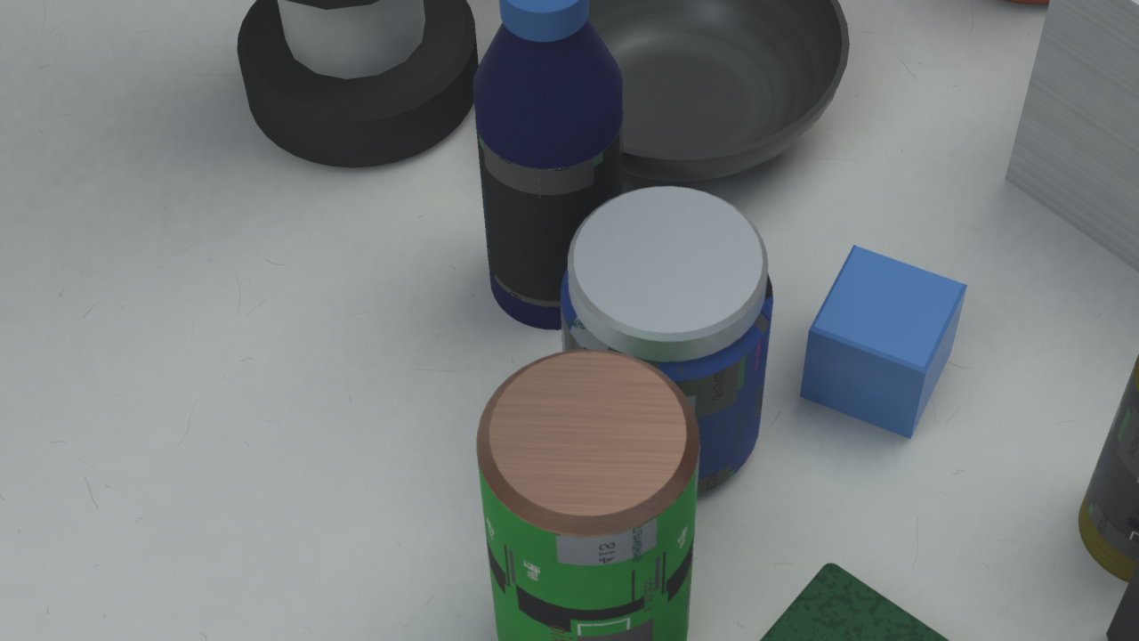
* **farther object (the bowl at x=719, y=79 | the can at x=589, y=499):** bowl
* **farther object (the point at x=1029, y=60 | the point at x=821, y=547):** point at x=1029, y=60
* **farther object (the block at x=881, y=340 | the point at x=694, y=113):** point at x=694, y=113
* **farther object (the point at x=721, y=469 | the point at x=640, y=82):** point at x=640, y=82
